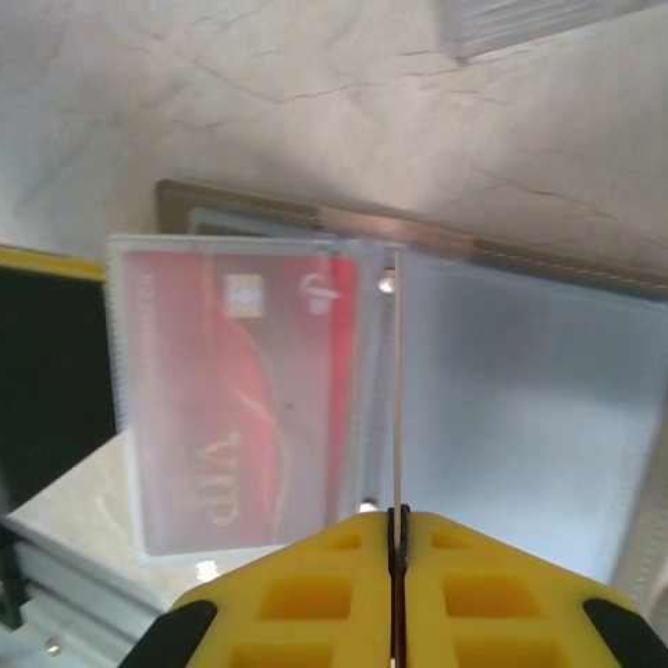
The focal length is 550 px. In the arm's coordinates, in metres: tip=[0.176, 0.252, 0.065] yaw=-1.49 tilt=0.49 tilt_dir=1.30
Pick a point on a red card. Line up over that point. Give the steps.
Red card: pixel (249, 404)
Going straight down, the gripper lands at: (490, 419)
Offset right in the image ≈ -0.057 m
Offset up in the image ≈ 0.004 m
Image right, in the arm's axes = (cos(yaw), sin(yaw)) = (cos(-1.49), sin(-1.49)) = (0.081, -0.997)
Image up, in the arm's axes = (-sin(yaw), cos(yaw)) = (0.997, 0.081)
Move = offset right · image right + offset up · image up = -0.057 · (0.081, -0.997) + 0.004 · (0.997, 0.081) = (-0.001, 0.057) m
Target = tip + move = (0.176, 0.252) + (-0.001, 0.057) = (0.175, 0.309) m
Distance to move = √((-0.001)² + 0.057²) = 0.057 m
Already lined up (within 0.02 m)? 0.057 ≥ 0.02, so no
